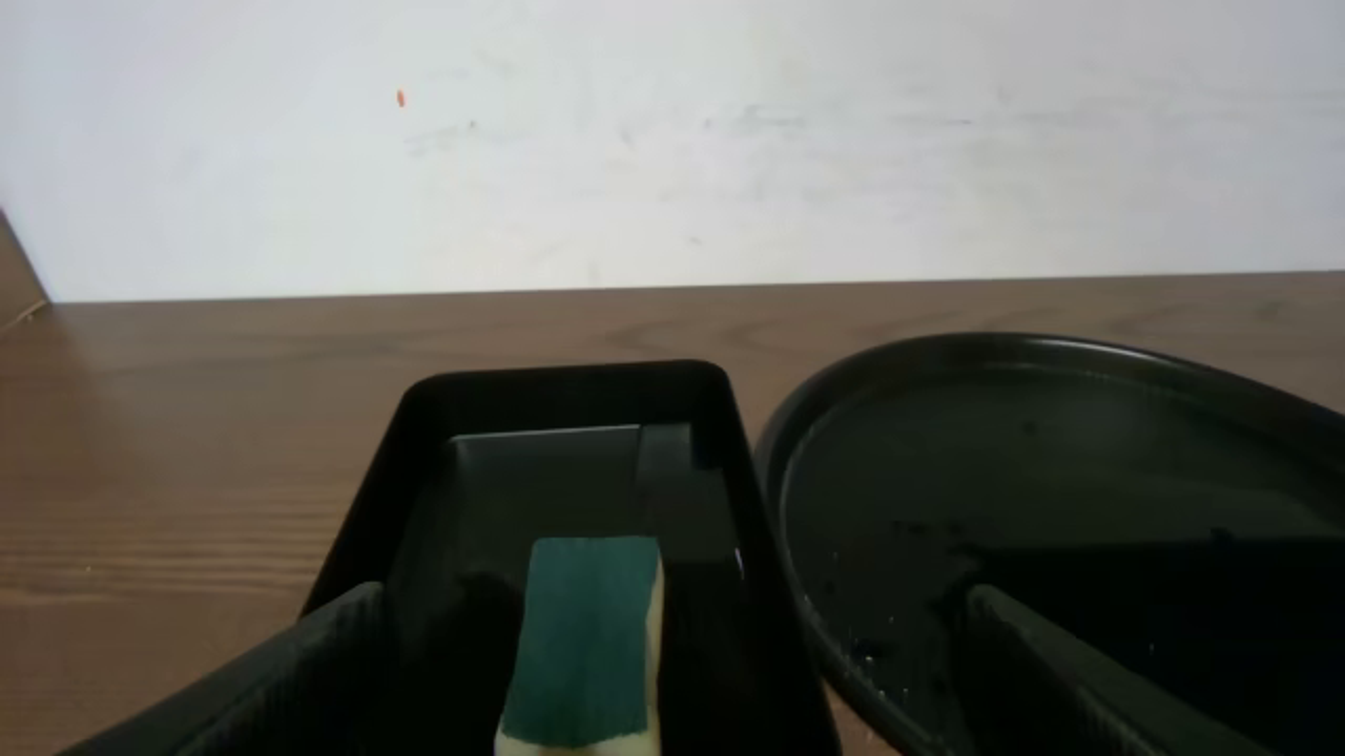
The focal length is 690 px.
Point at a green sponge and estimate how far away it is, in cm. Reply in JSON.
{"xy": [581, 704], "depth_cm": 23.6}
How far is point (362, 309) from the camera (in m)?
0.593
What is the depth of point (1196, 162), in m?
0.590
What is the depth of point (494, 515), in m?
0.360
